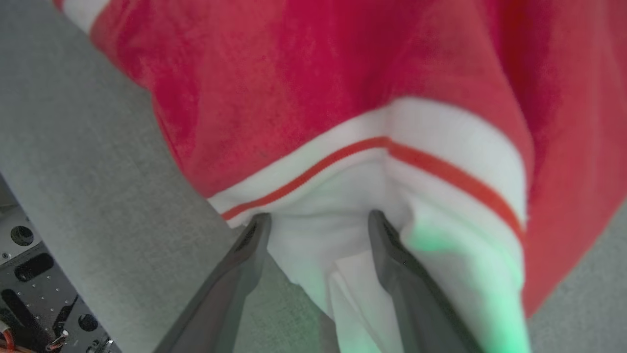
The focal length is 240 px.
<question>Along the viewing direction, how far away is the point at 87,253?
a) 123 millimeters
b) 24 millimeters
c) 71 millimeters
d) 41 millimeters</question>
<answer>a</answer>
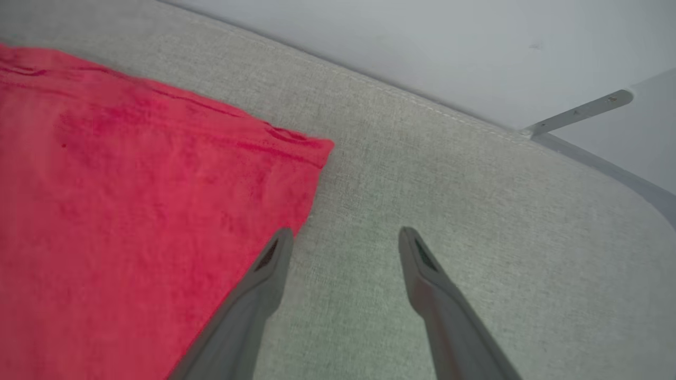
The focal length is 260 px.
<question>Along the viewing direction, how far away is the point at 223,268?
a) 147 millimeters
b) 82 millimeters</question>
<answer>a</answer>
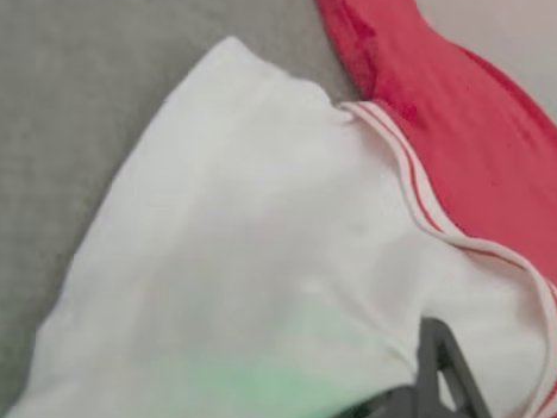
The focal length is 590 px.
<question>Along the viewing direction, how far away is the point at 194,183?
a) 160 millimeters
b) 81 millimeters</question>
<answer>a</answer>
